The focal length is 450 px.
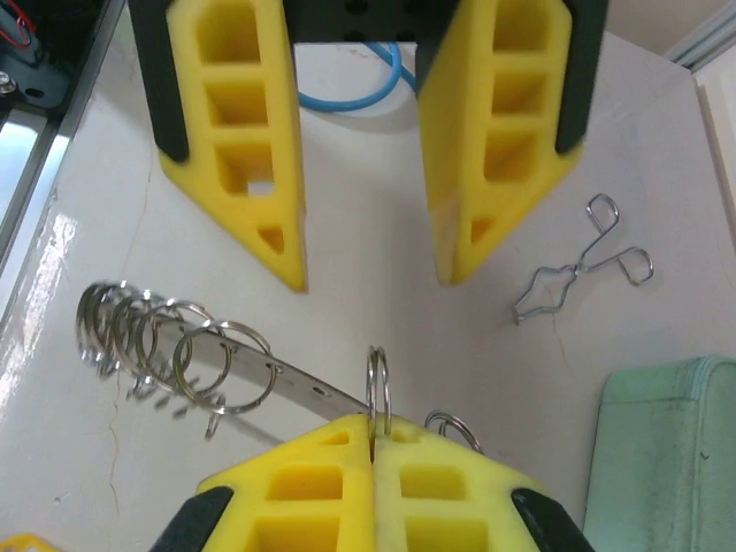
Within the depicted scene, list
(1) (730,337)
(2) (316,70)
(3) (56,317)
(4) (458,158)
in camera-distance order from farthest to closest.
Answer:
1. (1) (730,337)
2. (2) (316,70)
3. (3) (56,317)
4. (4) (458,158)

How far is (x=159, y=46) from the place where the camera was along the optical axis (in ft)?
0.263

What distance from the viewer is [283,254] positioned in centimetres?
9.4

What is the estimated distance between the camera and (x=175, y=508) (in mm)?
264

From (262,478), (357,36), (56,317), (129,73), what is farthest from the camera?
(129,73)

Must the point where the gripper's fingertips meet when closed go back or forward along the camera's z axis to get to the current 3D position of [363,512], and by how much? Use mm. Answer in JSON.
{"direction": "back", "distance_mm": 36}

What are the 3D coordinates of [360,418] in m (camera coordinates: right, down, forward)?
(-0.001, 0.028, 0.088)

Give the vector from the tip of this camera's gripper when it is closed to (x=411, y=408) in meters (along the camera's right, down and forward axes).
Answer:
(0.032, 0.065, 0.243)

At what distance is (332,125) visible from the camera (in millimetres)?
392

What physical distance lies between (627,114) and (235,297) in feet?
1.750

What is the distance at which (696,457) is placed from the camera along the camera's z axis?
12.13 inches

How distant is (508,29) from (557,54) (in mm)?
11

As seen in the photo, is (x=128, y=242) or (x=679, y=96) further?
(x=679, y=96)

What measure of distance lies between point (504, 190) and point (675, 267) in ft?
1.694

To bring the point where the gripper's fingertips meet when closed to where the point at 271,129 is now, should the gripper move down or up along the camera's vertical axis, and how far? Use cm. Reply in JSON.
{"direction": "up", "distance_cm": 6.2}

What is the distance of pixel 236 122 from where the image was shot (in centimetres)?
9.4

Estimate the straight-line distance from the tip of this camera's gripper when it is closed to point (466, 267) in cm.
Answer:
4.2

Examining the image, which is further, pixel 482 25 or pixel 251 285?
pixel 251 285

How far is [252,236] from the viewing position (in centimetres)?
9.2

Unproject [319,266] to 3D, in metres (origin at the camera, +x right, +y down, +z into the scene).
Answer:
(-0.036, -0.007, 0.346)

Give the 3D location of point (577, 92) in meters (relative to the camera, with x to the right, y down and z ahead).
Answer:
(0.042, -0.036, 0.089)

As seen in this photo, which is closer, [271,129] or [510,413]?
[271,129]

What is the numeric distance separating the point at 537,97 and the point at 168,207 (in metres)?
0.288

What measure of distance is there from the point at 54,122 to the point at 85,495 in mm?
245

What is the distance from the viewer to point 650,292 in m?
0.472

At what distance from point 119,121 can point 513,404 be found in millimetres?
374

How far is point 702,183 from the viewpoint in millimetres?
574
